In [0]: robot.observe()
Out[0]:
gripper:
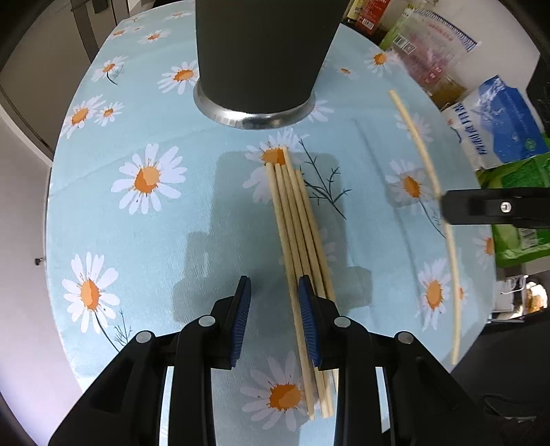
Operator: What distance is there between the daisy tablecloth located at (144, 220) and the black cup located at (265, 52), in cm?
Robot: 13.7cm
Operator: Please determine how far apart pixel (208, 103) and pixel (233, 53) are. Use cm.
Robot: 6.1cm
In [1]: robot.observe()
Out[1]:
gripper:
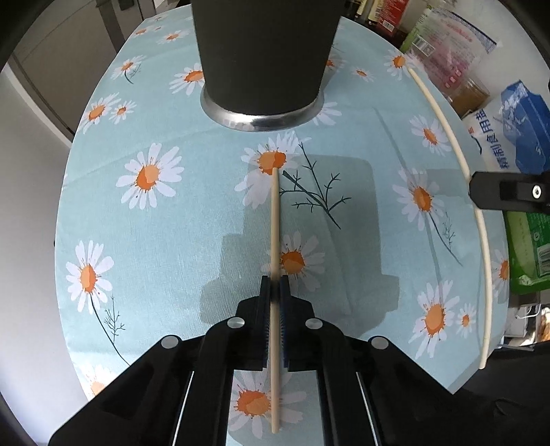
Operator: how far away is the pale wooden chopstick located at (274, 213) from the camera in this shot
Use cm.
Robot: 14.1cm
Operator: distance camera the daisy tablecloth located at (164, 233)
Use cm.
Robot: 13.3cm
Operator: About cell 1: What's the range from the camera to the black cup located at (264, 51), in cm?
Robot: 9.5cm
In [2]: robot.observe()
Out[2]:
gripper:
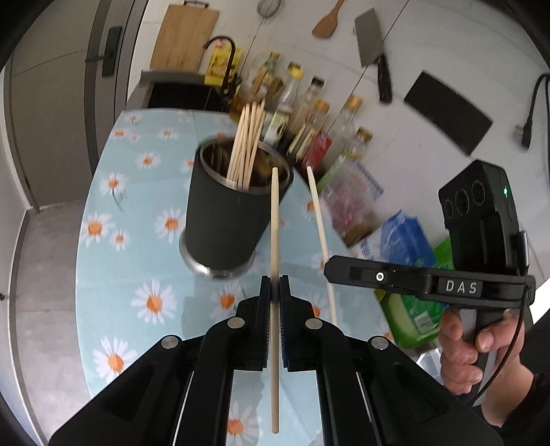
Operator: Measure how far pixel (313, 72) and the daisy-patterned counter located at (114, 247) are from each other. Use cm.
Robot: 66.3cm
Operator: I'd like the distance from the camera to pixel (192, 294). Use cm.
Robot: 25.9cm
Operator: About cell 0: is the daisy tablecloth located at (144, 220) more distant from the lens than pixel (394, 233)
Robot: no
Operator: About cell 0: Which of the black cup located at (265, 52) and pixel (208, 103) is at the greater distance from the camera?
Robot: pixel (208, 103)
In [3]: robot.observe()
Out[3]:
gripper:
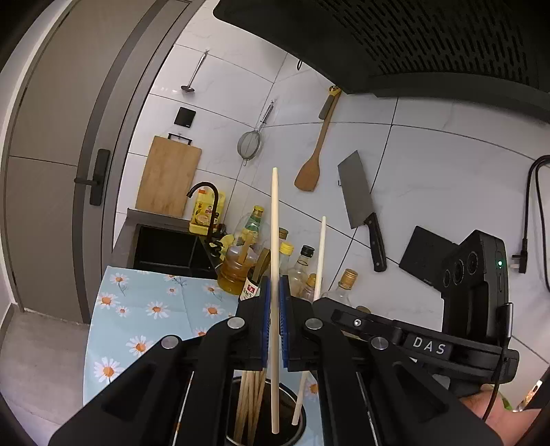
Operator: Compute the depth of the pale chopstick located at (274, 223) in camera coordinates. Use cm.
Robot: 13.9cm
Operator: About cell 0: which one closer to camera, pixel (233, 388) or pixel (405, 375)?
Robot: pixel (405, 375)
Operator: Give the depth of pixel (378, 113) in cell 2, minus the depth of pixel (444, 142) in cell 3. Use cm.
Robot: 6.8cm
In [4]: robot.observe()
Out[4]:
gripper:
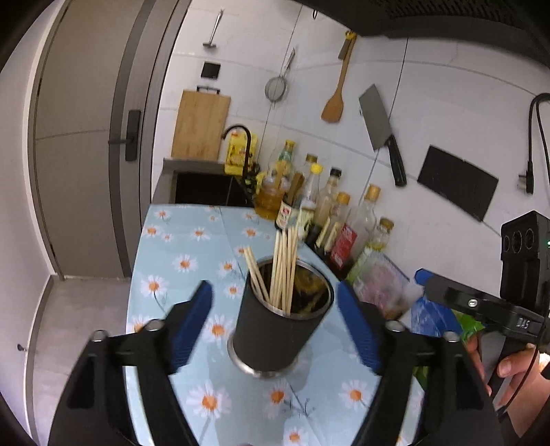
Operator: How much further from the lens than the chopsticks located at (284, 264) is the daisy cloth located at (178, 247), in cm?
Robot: 21.1cm
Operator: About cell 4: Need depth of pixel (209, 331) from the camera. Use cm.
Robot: 32.0cm
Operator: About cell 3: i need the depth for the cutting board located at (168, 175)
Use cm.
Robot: 90.2cm
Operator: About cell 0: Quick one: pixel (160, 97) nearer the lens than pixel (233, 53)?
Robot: no
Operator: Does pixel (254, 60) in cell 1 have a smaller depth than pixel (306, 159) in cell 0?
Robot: yes
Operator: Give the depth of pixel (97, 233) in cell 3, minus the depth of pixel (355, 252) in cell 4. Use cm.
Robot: 32.9cm
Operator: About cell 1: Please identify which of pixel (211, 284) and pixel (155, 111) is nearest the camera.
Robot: pixel (211, 284)
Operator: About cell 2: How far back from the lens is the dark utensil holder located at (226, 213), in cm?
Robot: 19.9cm
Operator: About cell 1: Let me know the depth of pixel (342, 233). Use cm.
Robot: 14.2cm
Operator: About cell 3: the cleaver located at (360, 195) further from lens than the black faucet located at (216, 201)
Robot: no
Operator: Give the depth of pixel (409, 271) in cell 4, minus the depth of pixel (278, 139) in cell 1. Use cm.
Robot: 24.1cm
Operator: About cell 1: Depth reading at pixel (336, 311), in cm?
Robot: 12.8cm
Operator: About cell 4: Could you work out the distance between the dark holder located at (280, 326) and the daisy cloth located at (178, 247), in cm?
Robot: 37.6cm
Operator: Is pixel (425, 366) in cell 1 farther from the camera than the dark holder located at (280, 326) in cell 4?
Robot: no
